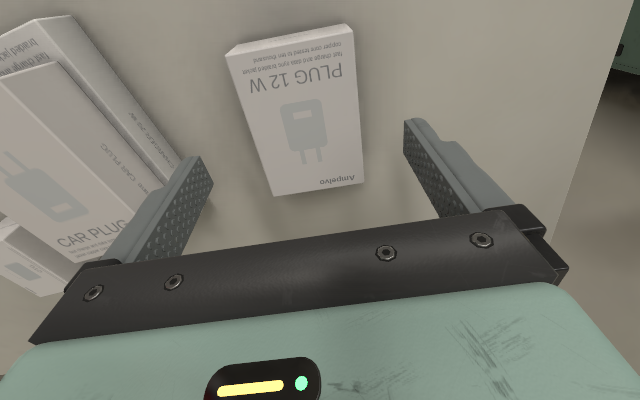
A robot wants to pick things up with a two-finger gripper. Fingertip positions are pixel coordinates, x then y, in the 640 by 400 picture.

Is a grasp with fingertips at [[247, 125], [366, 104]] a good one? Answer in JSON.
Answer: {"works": true}

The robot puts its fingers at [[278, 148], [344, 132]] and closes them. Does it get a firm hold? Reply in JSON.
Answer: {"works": false, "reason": "too_narrow"}

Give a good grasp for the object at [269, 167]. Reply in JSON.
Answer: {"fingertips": [[245, 125], [367, 103]]}

